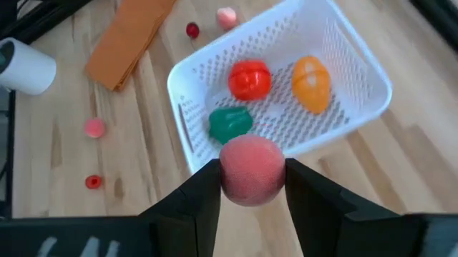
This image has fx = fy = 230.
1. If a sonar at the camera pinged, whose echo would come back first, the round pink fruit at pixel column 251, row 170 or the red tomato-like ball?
the round pink fruit
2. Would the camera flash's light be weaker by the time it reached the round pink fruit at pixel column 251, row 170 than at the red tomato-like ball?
no
